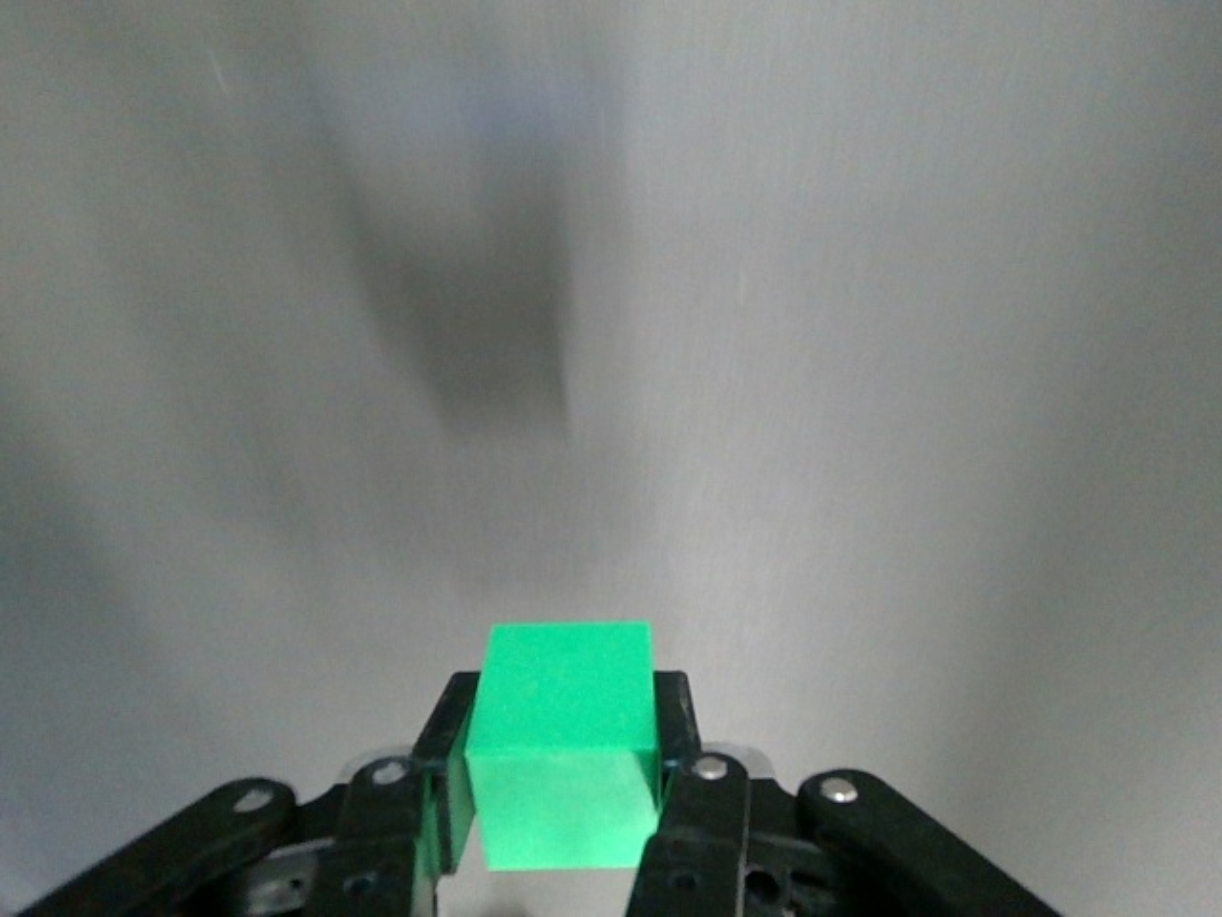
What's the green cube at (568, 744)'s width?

0.033m

